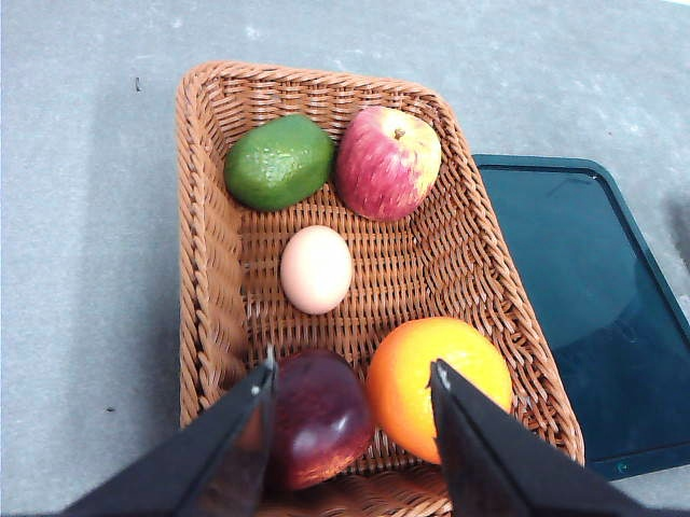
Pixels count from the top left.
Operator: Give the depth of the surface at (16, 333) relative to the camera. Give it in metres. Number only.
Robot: 0.270
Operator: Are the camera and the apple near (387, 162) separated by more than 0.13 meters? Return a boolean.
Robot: true
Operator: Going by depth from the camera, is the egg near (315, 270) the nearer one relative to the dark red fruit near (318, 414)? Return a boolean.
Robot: false
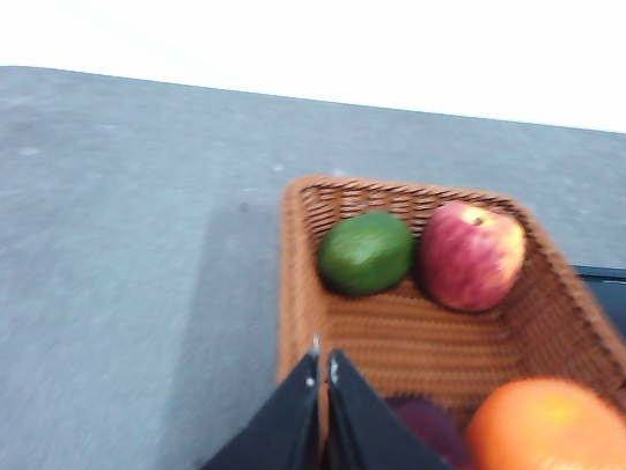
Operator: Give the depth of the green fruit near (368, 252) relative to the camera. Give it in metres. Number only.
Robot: 0.351
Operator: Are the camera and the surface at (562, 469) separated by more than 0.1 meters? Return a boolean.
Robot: true
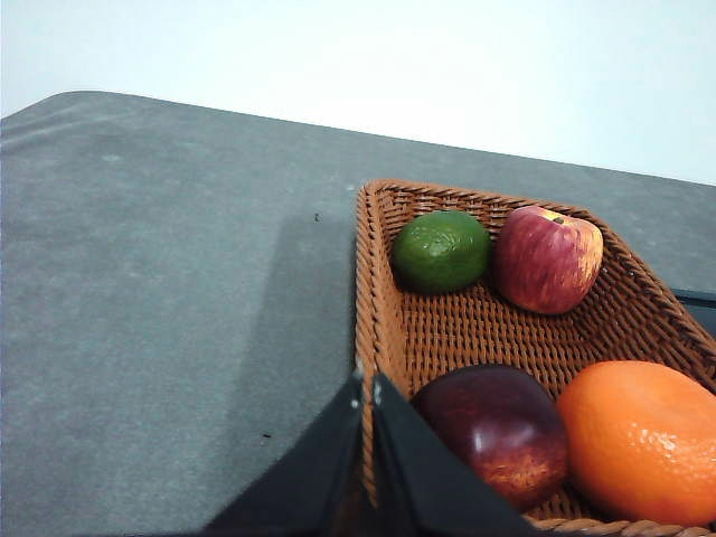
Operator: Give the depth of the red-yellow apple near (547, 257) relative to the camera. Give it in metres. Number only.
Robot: 0.332
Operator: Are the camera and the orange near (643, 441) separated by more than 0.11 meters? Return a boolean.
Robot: true
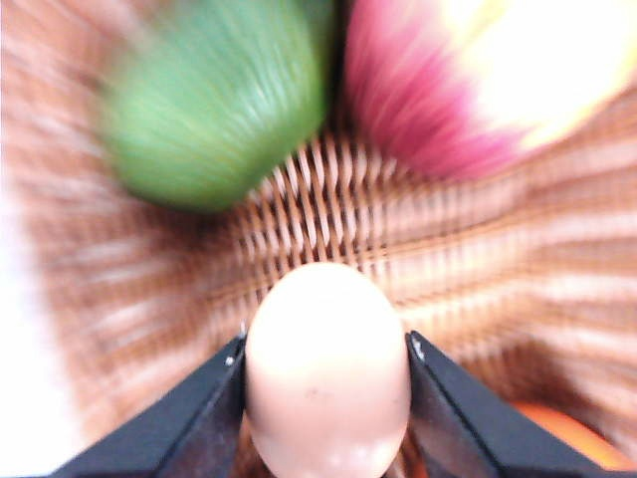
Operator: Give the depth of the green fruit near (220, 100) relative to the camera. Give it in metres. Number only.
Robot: 0.127
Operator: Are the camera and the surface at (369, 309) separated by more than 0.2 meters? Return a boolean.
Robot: false
